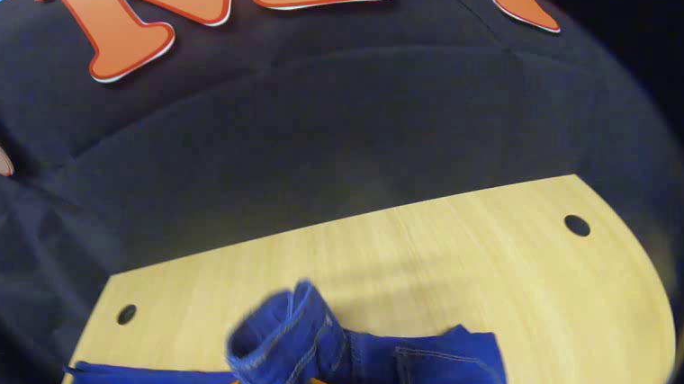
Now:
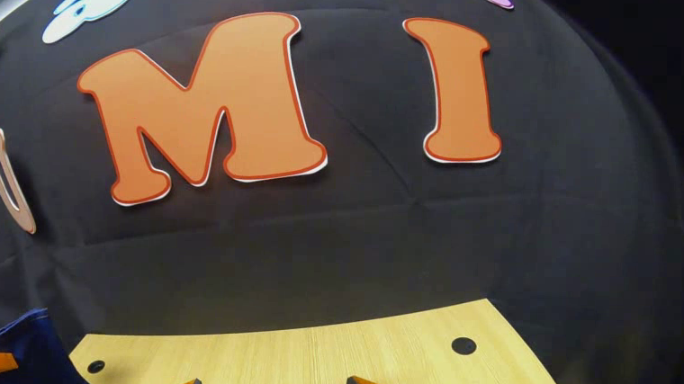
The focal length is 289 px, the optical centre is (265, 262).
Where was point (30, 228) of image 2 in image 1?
[7, 170]
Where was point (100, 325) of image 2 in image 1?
[120, 259]
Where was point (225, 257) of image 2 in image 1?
[271, 120]
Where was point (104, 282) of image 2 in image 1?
[112, 201]
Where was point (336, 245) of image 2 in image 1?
[419, 90]
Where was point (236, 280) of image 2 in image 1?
[290, 152]
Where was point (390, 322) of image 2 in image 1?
[480, 198]
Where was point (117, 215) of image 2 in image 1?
[105, 98]
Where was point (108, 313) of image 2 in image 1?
[125, 241]
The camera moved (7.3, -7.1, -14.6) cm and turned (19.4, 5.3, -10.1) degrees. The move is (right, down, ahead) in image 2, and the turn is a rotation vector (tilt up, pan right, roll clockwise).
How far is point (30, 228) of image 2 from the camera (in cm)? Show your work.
Same point in image 1: (7, 170)
Lens distortion: too large to triangulate
Depth by eye ≈ 48.8 cm
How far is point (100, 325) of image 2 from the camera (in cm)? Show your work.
Same point in image 1: (120, 259)
Lens distortion: too large to triangulate
Depth by eye ≈ 68.7 cm
